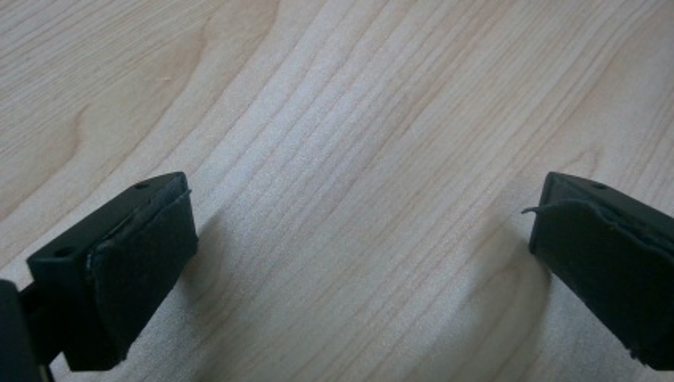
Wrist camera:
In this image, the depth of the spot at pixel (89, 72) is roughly 0.12 m.
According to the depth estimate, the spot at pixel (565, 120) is 0.11 m from the camera.
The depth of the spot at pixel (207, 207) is 0.10 m.
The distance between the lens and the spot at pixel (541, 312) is 0.09 m.
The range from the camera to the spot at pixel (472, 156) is 0.11 m.
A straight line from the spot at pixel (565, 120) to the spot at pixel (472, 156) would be 0.04 m long.
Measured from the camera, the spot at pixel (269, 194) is 0.10 m away.
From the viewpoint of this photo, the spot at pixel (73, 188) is 0.10 m away.
